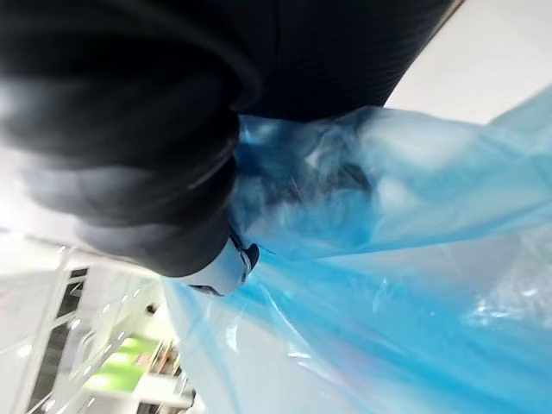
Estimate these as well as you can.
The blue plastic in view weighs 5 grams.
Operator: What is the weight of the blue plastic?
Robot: 5 grams
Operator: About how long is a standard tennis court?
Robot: A standard tennis court is about 23.8 metres long.
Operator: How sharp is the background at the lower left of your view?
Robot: The background there looks blurry and washed out by bright light.
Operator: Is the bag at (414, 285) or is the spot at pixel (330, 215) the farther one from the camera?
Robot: the bag at (414, 285)
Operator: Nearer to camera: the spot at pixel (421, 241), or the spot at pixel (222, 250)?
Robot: the spot at pixel (222, 250)
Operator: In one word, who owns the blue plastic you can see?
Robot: Unknown
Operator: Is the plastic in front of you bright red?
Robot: No, it's blue.
